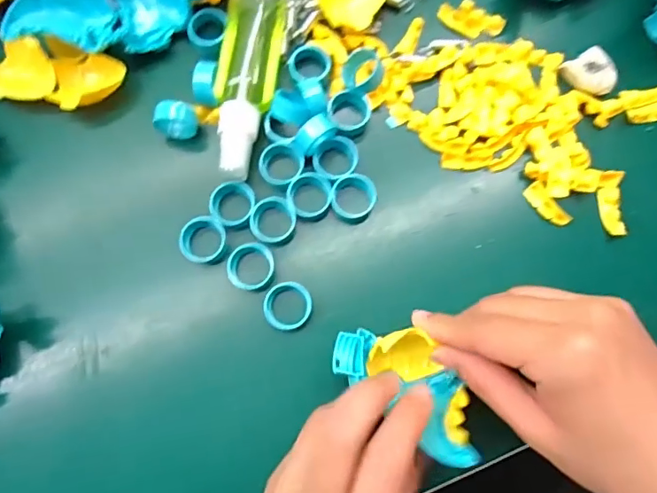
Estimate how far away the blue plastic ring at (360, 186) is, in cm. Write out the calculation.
Opposite edges: (354, 173), (354, 223)
True size ≈ 2.9 cm
Apparent size = 223 - 173 = 50 px
Focal length ≈ 490 px
Depth = focal length * true size / apparent size = 490 * 2.9 / 50 = 28.4 cm
